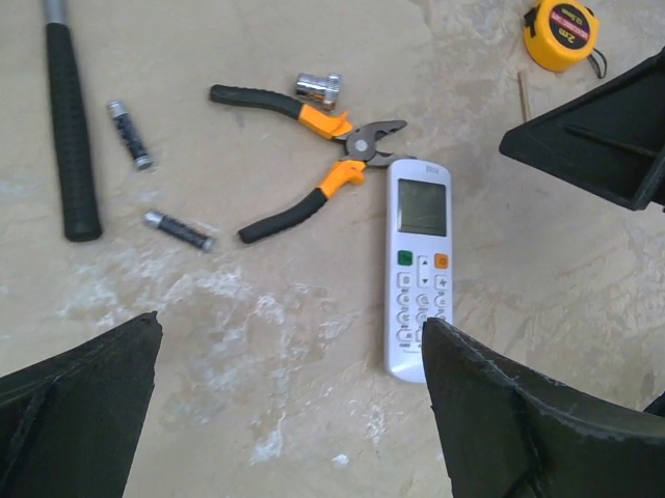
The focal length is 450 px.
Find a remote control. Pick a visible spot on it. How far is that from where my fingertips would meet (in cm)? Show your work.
Where the fingertips would meet: pixel (291, 326), depth ≈ 14.8 cm
Remote control: pixel (420, 184), depth ≈ 29.8 cm
Ahead = object depth − fingertip depth = 29.8 − 14.8 = 15.0 cm
Right of the fingertips ≈ 7.8 cm
Down from the fingertips ≈ -7.0 cm
Total distance = √(ahead² + right² + down²) = √(15.0² + 7.8² + (-7.0)²) = 18.3 cm
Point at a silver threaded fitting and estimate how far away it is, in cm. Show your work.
Pixel: (319, 88)
Opposite edges: (296, 83), (339, 93)
Apparent size = √((339 − 296)² + (93 − 83)²) = 44 px
Real size ≈ 2.9 cm
Distance from the camera = focal length × real size / apparent size = 450 × 2.9 / 44 = 29.7 cm
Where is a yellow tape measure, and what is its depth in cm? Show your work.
Pixel: (560, 26)
Opposite edges: (524, 35), (596, 35)
Apparent size = 596 − 524 = 72 px
Real size ≈ 5.9 cm
Distance from the camera = focal length × real size / apparent size = 450 × 5.9 / 72 = 36.9 cm
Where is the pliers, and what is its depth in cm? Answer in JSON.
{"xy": [331, 127], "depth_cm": 29.3}
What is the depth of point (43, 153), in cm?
25.8
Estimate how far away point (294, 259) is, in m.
0.289
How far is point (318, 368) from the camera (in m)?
0.284
